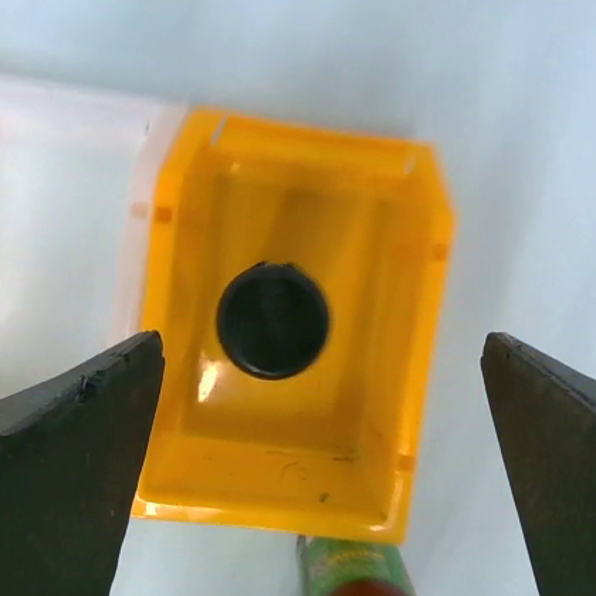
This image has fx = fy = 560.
Horizontally speaking, is the orange bin near column 298, row 243 right of the tool tip?
[A] Yes [B] No
B
Along the approach direction, how far is the orange bin near column 298, row 243 past the fingertips?
[A] 123 mm [B] 86 mm
A
Looking at the gripper, is the dark bottle near column 349, row 579 off to its left or its right?
[A] right [B] left
A
